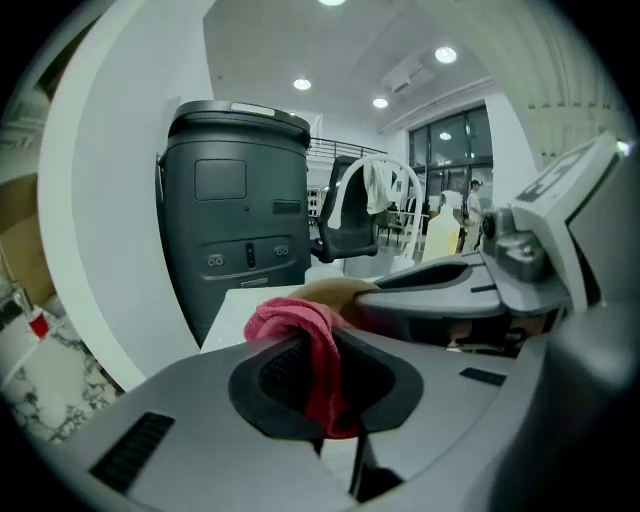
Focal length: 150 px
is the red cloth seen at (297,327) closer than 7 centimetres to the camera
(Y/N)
N
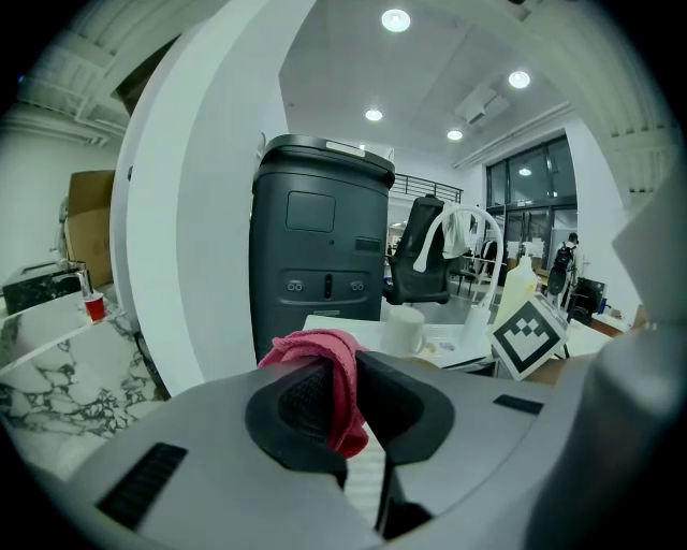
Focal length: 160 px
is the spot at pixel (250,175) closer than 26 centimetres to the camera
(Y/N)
N
